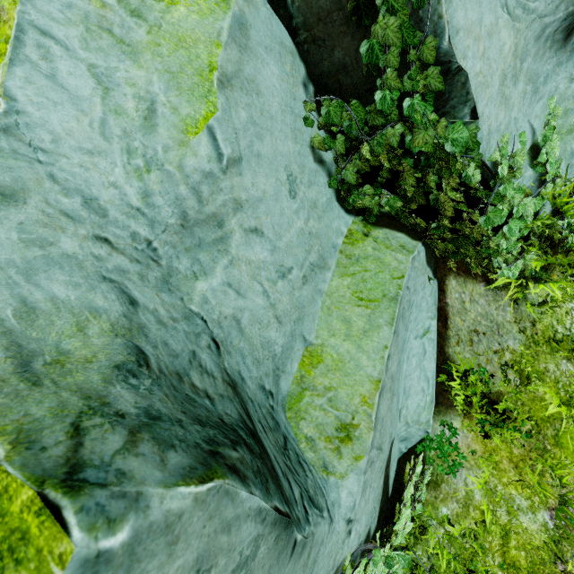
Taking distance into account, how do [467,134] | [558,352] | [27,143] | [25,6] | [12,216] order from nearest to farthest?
[12,216] < [27,143] < [25,6] < [467,134] < [558,352]

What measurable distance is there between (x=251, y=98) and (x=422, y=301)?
292 centimetres

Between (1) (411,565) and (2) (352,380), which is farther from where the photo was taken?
(1) (411,565)

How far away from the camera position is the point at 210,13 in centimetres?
189

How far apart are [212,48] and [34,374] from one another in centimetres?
207

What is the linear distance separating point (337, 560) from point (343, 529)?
273mm

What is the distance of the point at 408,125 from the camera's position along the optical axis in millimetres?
2367

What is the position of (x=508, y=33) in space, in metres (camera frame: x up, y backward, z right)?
(2.06, -2.33, 1.80)

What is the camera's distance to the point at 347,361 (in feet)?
8.70

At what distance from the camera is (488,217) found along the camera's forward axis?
8.50ft

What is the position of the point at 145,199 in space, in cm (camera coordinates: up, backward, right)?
(55, -180, -89)

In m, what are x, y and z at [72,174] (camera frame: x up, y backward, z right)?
(0.62, -1.58, -1.18)

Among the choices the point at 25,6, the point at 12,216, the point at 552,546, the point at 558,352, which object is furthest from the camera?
the point at 558,352

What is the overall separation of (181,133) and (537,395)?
4572 millimetres

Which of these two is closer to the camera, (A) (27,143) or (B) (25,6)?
(A) (27,143)

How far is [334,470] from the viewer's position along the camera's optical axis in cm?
222

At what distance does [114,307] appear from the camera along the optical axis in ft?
4.43

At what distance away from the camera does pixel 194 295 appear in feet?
6.10

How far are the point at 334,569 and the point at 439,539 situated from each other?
5.41 feet

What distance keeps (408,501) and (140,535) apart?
2999mm

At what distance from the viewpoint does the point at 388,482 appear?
3334 millimetres

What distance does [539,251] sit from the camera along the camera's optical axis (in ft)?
9.77

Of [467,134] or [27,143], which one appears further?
[467,134]
